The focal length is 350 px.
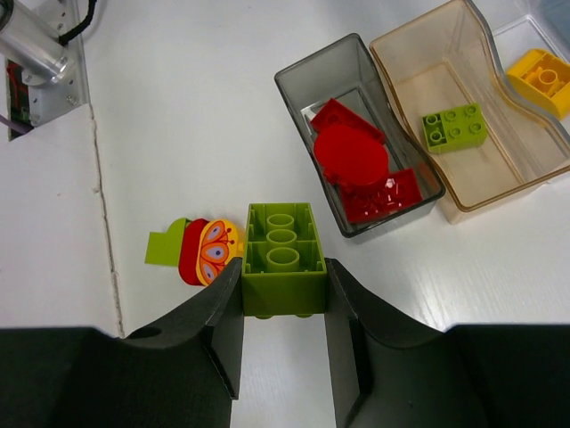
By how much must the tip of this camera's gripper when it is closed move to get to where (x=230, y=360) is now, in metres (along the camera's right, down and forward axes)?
(-0.015, 0.019, -0.048)

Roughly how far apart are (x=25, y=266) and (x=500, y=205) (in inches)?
20.13

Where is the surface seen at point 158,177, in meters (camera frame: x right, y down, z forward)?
(-0.150, -0.046, 0.394)

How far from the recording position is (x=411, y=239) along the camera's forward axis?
307 mm

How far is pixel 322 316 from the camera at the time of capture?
31.3 centimetres

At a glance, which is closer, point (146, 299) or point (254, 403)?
point (254, 403)

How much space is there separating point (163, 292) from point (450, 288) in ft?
0.899

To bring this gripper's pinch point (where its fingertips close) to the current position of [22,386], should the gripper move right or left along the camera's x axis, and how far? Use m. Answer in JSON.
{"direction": "left", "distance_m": 0.021}

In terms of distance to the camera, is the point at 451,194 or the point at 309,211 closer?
the point at 309,211

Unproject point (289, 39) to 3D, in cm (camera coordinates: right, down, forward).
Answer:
(-0.2, -19.9, 38.9)

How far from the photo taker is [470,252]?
29.2 cm

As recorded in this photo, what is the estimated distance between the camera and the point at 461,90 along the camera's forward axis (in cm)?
32.3

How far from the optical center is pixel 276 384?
31.0cm

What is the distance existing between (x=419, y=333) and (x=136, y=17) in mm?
542

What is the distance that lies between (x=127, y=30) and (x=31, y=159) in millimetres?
211

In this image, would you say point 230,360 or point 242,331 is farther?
point 242,331

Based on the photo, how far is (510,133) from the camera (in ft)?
0.957

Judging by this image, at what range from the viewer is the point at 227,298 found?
101 mm

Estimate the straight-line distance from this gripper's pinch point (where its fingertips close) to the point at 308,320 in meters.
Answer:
0.181

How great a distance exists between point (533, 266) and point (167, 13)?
1.630 feet

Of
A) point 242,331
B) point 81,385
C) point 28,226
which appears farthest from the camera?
point 28,226

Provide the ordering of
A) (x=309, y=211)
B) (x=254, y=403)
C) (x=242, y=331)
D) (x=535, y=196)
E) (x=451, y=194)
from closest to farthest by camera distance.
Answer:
(x=242, y=331), (x=309, y=211), (x=451, y=194), (x=535, y=196), (x=254, y=403)

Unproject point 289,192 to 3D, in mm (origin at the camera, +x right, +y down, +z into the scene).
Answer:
(-2, -26, 348)

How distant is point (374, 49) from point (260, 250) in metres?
0.227

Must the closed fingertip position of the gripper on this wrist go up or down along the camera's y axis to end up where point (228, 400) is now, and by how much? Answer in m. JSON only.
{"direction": "down", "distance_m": 0.030}

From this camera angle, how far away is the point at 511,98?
0.880 ft

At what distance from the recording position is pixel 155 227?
0.380 meters
